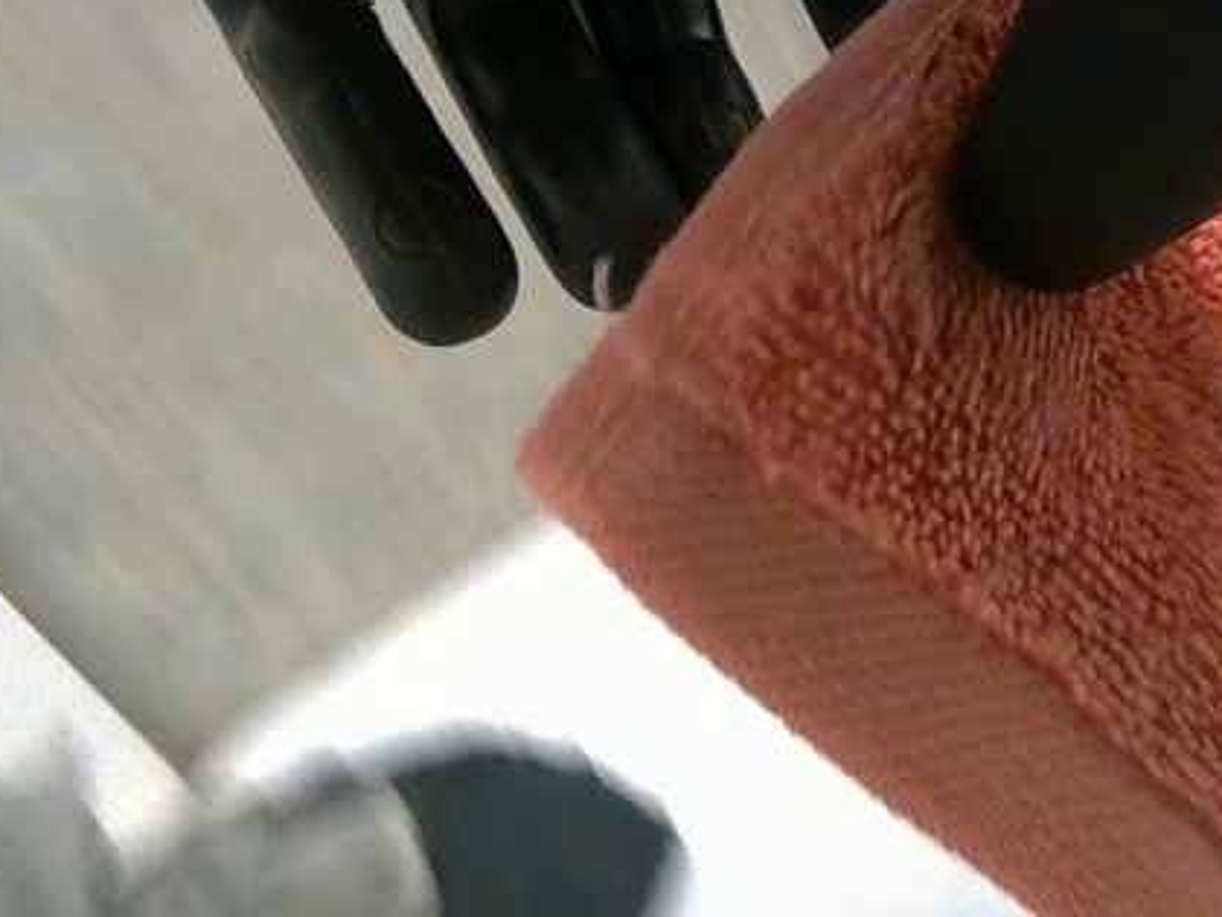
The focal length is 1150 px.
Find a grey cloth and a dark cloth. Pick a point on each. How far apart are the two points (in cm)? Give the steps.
Grey cloth: at (21, 909), depth ≈ 33.8 cm
Dark cloth: at (516, 880), depth ≈ 38.3 cm
Gap across the image ≈ 13.9 cm
Depth gap = 38.3 − 33.8 = 4.5 cm
Total distance = √(gap across the image² + depth gap²) = √(13.9² + 4.5²) = 14.6 cm
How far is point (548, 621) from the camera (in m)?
0.638
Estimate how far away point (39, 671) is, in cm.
63.5
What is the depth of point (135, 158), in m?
0.628
